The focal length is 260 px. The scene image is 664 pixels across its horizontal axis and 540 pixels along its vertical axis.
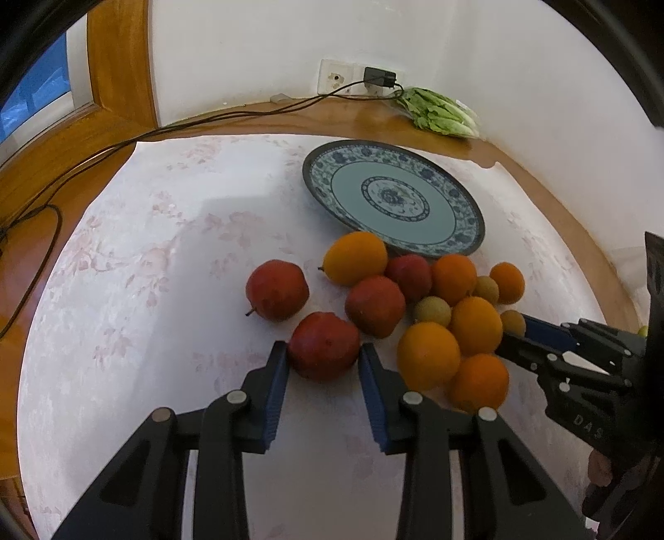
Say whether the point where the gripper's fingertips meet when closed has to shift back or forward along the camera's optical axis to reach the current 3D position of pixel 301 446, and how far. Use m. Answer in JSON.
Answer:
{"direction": "back", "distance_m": 0.028}

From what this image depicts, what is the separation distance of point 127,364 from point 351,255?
0.143 m

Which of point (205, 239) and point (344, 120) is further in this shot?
point (344, 120)

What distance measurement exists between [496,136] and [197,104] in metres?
0.721

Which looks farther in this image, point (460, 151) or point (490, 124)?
point (490, 124)

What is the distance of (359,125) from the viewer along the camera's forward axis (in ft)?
1.167

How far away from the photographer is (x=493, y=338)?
0.400 ft

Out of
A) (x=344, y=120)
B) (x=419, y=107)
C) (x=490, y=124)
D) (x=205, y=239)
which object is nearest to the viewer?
(x=205, y=239)

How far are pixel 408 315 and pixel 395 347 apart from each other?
0.024 meters

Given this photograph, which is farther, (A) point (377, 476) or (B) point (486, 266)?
(B) point (486, 266)

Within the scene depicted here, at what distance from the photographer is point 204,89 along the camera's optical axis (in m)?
0.305

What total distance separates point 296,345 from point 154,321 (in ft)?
0.291

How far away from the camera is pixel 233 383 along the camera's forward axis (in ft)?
0.376

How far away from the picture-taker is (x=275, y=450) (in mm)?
99

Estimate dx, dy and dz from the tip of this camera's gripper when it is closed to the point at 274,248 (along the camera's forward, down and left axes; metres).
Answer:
(0.036, -0.059, 0.030)

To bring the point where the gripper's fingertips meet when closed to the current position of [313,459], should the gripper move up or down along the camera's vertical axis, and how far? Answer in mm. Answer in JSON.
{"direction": "down", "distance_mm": 47}

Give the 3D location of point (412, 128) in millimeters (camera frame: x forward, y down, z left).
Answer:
(397, -296, -174)

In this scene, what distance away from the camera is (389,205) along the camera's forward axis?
0.677ft

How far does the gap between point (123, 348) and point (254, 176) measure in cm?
18.1

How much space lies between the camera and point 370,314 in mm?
120

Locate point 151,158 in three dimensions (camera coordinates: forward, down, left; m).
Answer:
(0.232, -0.154, 0.207)

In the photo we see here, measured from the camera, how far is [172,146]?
0.830 feet

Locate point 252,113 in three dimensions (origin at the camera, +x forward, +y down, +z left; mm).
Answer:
(337, -279, 113)

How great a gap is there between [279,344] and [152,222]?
0.149 meters

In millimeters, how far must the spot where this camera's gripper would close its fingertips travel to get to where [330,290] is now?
39

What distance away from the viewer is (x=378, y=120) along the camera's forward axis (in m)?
0.390

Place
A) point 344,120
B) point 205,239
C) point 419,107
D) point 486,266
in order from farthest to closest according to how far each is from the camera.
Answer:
point 419,107, point 344,120, point 486,266, point 205,239
